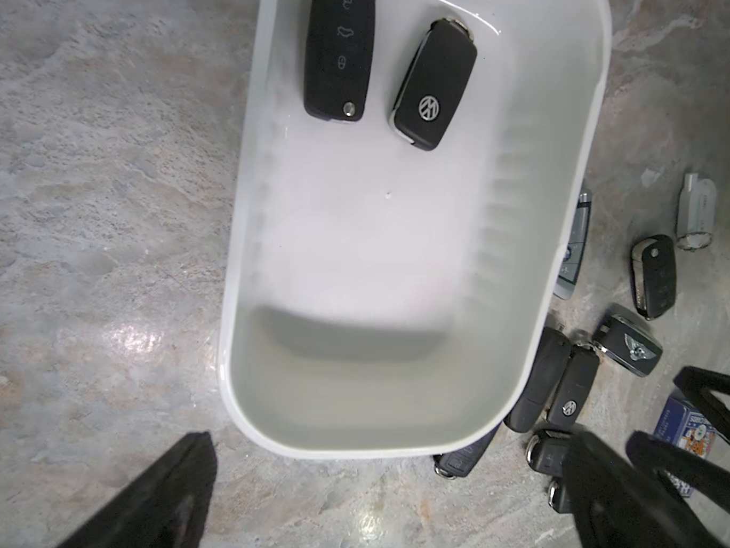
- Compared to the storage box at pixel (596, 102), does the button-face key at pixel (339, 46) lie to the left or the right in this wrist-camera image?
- left
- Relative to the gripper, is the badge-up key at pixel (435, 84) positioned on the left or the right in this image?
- right
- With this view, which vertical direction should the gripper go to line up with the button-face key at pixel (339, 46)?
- up
